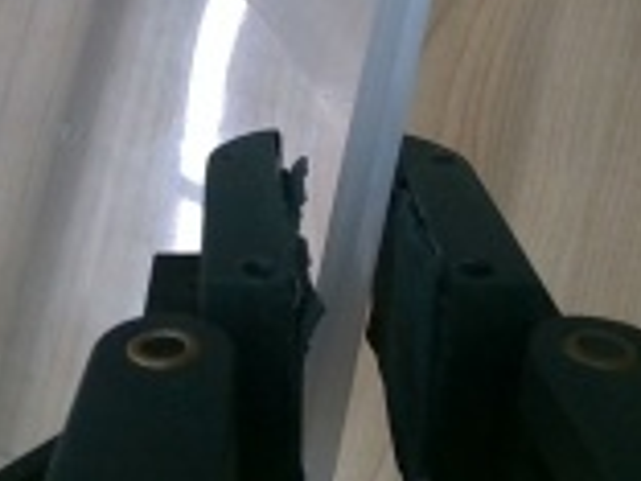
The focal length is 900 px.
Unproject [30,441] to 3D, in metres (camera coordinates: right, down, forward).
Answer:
(-0.064, 0.044, 0.195)

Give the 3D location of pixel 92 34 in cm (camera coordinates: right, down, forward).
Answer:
(-5.1, -4.6, 19.2)

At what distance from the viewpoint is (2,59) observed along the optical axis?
0.194 meters

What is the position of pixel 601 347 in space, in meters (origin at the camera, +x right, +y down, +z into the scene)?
(0.023, 0.009, 0.077)

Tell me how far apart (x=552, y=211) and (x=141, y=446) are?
136mm

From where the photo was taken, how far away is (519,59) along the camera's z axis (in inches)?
7.26

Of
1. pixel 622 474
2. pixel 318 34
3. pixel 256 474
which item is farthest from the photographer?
pixel 318 34

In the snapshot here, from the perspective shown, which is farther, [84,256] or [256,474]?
[84,256]

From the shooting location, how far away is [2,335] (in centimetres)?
19.6

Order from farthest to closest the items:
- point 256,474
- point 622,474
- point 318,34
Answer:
point 318,34 > point 256,474 > point 622,474

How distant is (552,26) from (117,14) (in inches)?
3.66

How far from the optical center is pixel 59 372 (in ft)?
0.638

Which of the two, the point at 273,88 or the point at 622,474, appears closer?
the point at 622,474

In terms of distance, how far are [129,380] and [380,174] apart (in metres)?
0.036

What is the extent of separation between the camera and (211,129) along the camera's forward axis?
0.191 meters

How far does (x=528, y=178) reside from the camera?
185 mm

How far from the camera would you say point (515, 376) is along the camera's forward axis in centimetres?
8.2

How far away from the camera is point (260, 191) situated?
9.5 cm

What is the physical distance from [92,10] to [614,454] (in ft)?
0.526

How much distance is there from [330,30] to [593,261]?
0.233ft

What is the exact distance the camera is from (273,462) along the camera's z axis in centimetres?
8.3

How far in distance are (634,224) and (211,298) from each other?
0.127m
